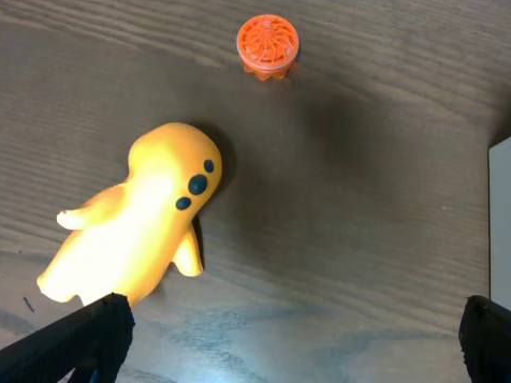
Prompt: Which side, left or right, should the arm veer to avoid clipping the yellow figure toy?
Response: Right

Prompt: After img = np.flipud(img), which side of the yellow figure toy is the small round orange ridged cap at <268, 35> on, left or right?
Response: Right

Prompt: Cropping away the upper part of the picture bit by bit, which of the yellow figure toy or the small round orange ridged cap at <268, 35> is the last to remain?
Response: The yellow figure toy

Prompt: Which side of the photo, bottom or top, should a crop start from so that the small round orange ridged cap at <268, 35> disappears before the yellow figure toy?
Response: Top

